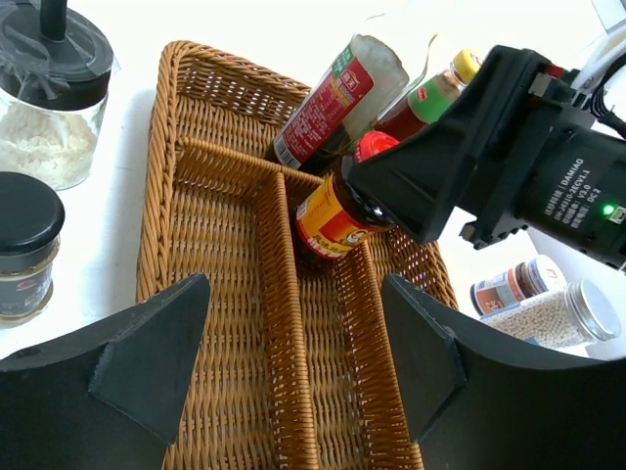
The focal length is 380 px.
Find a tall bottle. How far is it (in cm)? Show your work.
Pixel: (383, 58)
Opposite edges: (327, 71), (379, 116)
Size in the image = sqrt((379 - 327)**2 + (116 - 71)**2) = 69 px
True size ~ 5.6 cm
Distance = focal length * true size / size in the image = 380 * 5.6 / 69 = 30.8 cm
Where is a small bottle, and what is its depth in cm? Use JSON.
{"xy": [426, 102], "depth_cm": 34.7}
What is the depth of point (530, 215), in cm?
19.8
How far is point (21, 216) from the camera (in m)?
0.16
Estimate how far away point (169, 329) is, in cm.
10.9
